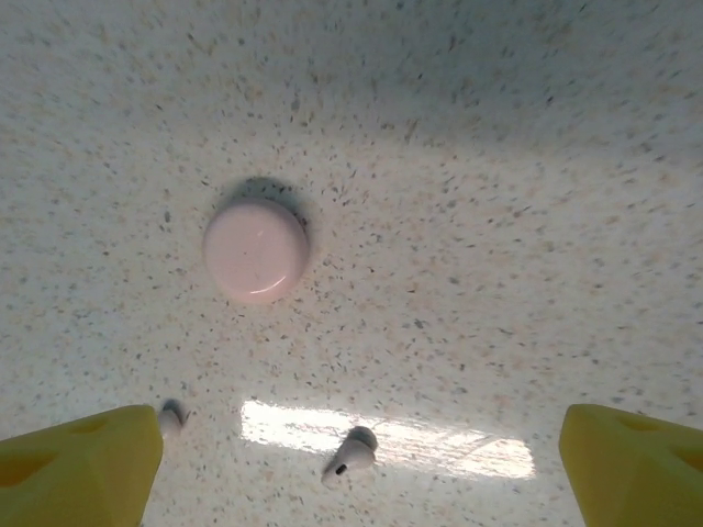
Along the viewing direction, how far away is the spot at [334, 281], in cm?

20.9cm.

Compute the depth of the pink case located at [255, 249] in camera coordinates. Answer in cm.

19.2cm.

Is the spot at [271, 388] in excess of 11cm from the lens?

Yep.

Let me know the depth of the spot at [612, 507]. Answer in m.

0.077m.

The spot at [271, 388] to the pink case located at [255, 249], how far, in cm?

7.6cm.

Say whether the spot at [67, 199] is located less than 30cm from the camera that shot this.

Yep.

